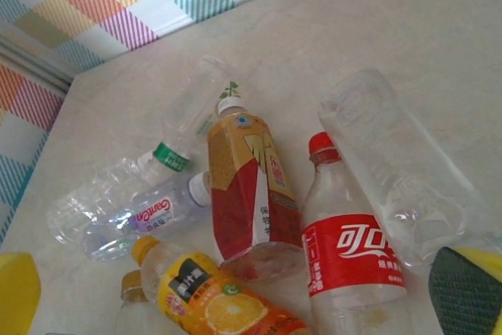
Operator: Which way should I push the orange juice bottle near (x=236, y=324) to get it farther from the orange cap near (x=144, y=243): right or left, from the camera's view? Answer in JSON.
Robot: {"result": "right"}
Operator: After the orange cap near (x=144, y=243) and the orange juice bottle near (x=236, y=324) trade places, the orange juice bottle near (x=236, y=324) ends up on which side of where it started in the image, left or right? Answer in JSON.
Robot: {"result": "left"}
